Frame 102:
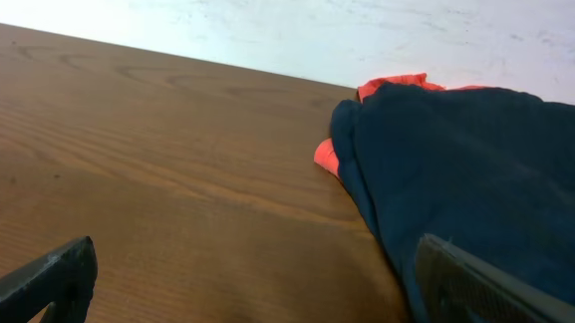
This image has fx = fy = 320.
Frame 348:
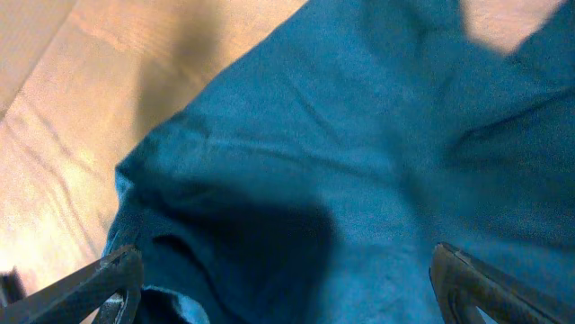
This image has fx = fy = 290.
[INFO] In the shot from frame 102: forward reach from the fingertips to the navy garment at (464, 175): 19 cm
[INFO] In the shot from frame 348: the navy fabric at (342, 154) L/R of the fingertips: Right
